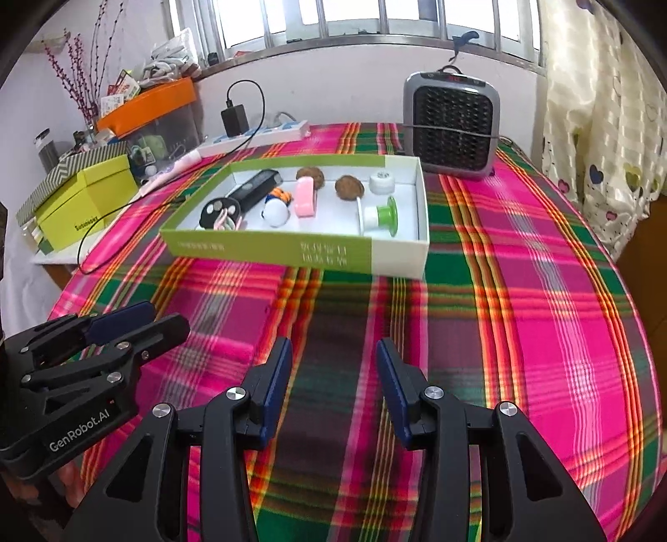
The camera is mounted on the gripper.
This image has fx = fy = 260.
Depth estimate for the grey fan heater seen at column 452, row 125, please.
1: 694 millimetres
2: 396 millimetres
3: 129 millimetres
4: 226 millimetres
4
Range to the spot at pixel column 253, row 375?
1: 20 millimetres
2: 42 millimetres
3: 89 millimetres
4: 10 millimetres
3
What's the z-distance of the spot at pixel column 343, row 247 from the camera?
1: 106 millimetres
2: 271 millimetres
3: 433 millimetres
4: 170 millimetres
4
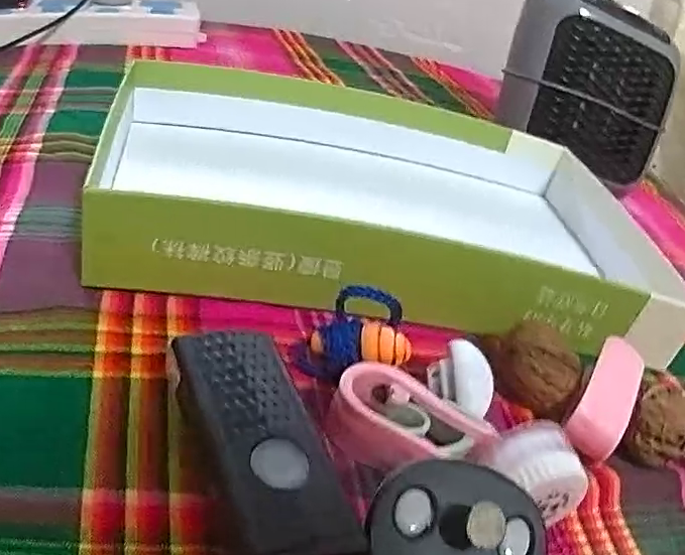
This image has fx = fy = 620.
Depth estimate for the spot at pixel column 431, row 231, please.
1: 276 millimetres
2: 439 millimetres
1
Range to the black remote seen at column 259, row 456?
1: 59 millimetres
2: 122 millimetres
2
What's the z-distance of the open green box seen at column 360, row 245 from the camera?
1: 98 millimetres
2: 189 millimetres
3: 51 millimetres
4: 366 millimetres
2
